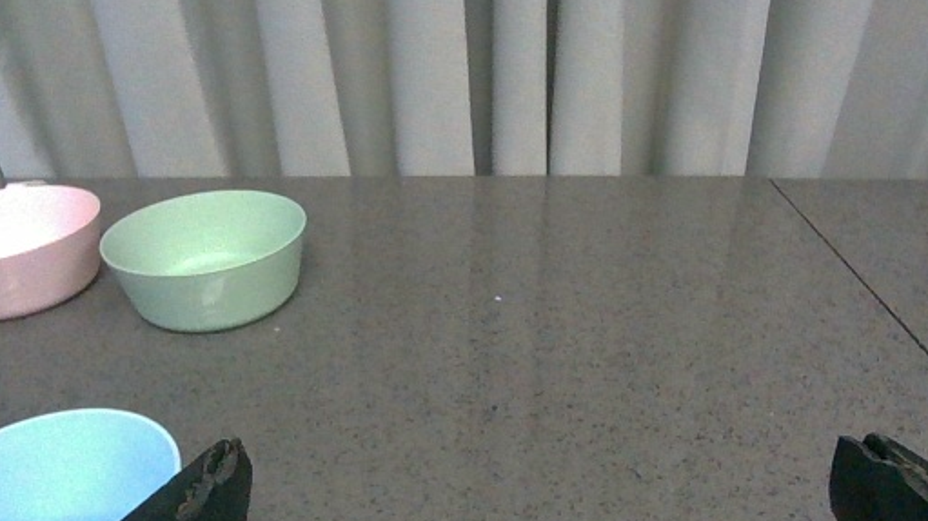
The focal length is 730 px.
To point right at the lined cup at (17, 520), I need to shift 15.0 centimetres to the left and 10.8 centimetres down.
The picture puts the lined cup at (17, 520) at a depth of 22.9 centimetres.
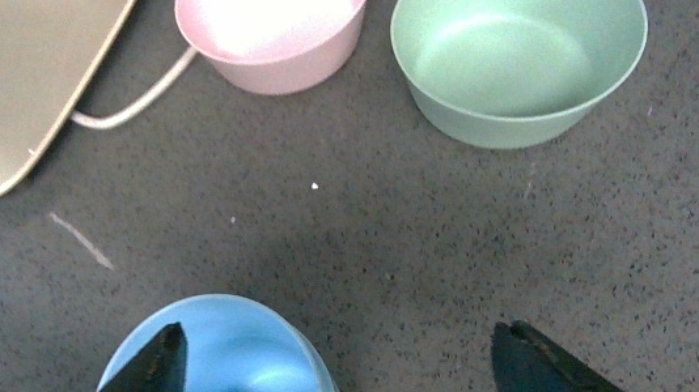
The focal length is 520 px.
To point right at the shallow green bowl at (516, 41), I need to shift 12.3 centimetres to the right and 1.1 centimetres up.
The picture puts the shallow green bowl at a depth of 28.9 centimetres.
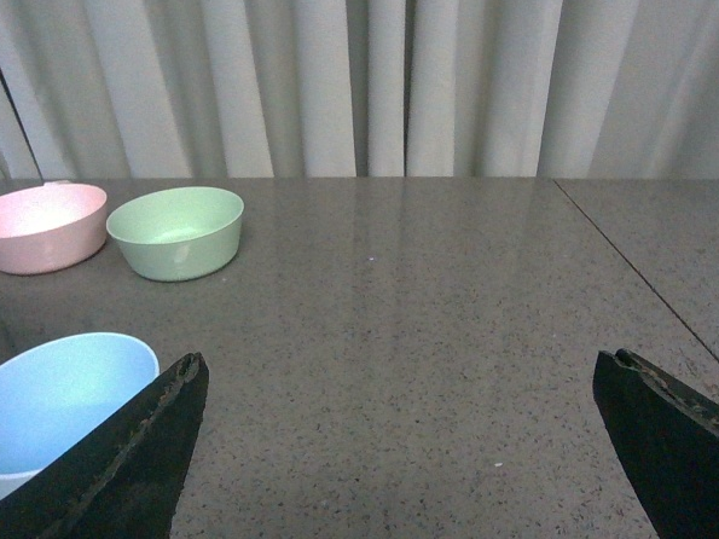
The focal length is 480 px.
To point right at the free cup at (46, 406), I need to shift 15.2 centimetres to the left and 10.7 centimetres down.
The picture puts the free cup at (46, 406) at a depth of 22.7 centimetres.
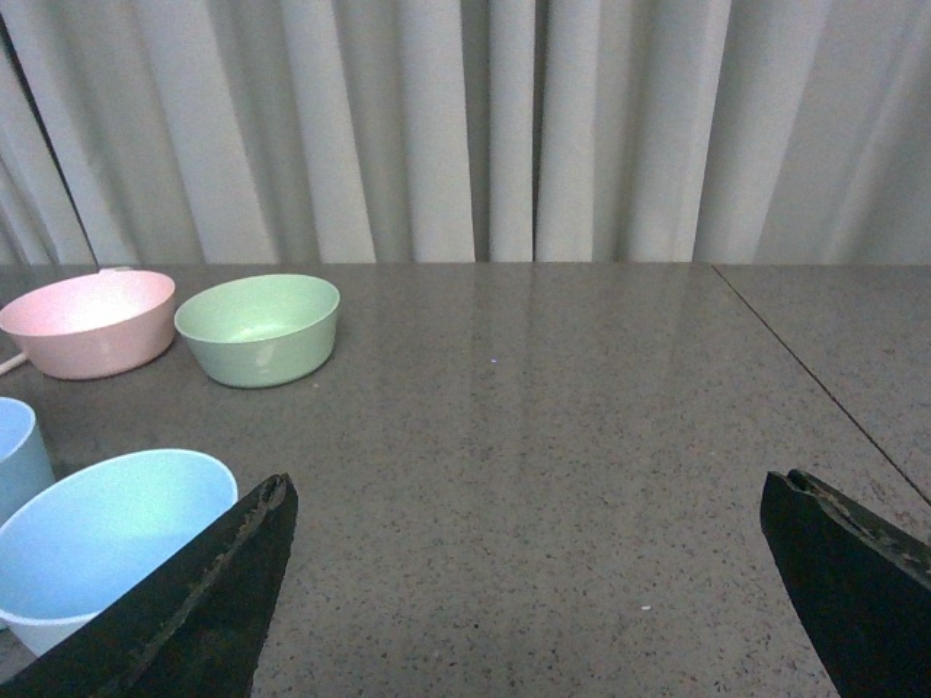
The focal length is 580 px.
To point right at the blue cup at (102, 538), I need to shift 15.3 centimetres to the left and 10.8 centimetres down.
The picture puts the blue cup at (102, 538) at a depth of 22.9 centimetres.
